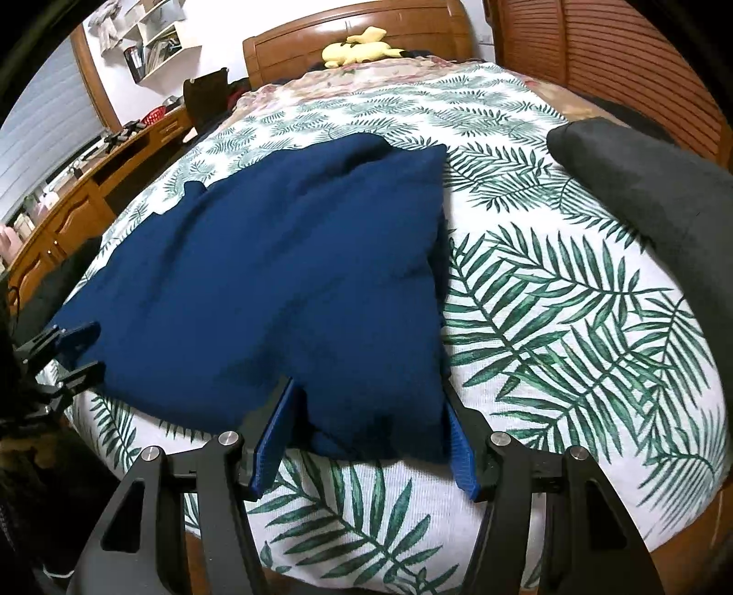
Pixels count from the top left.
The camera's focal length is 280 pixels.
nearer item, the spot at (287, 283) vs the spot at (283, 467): The spot at (283, 467).
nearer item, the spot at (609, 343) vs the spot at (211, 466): The spot at (211, 466).
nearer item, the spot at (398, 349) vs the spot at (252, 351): The spot at (398, 349).
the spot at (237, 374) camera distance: 131mm.
